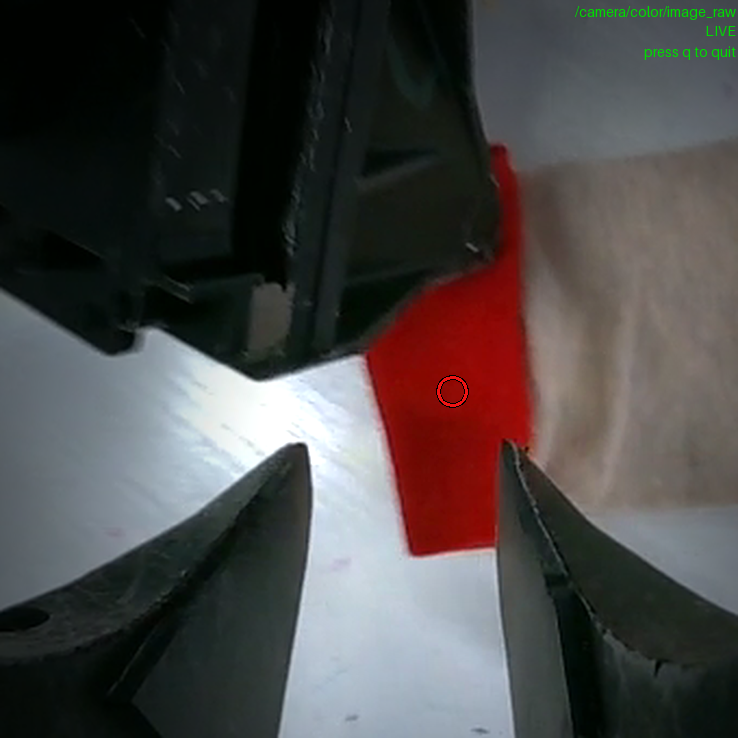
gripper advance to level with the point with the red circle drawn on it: 1.5 in
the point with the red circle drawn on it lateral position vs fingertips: 0.4 in to the right
